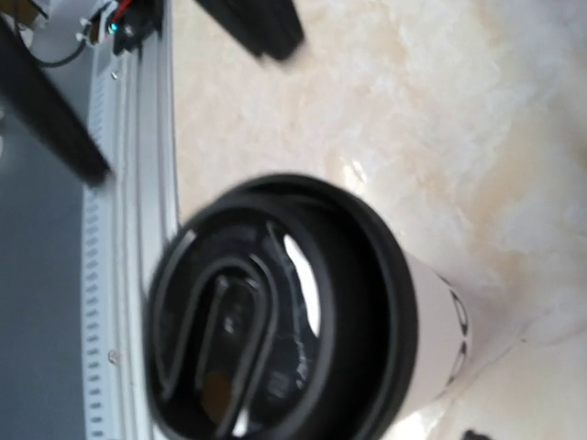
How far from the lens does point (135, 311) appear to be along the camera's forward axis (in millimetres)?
337

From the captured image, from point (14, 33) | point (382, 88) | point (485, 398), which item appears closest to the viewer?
point (14, 33)

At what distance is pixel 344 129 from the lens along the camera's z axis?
261 mm

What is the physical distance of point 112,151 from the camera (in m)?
0.411

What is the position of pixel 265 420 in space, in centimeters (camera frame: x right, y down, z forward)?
(-0.5, 4.4, 9.8)

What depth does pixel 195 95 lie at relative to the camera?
357mm

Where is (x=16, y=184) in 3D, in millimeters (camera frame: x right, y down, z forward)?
(-354, -47, 555)

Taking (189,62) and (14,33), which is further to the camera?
(189,62)

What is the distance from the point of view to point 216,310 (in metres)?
0.123

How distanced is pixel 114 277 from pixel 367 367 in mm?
307

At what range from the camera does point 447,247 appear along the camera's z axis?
210 mm

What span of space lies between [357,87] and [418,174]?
0.227ft

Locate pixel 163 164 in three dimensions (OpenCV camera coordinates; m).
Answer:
(-0.098, -0.044, 0.359)

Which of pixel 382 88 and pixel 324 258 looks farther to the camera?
pixel 382 88

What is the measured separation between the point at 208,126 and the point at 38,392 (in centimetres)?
30.5

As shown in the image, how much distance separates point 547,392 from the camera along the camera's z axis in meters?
0.168

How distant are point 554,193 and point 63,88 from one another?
54.3 cm

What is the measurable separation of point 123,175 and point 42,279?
0.157 m

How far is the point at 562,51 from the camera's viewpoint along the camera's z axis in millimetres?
194

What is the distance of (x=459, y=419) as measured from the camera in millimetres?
187

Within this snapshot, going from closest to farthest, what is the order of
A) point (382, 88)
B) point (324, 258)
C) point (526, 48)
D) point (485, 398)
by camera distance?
point (324, 258) → point (485, 398) → point (526, 48) → point (382, 88)

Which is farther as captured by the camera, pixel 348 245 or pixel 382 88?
pixel 382 88

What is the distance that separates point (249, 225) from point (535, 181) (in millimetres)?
140
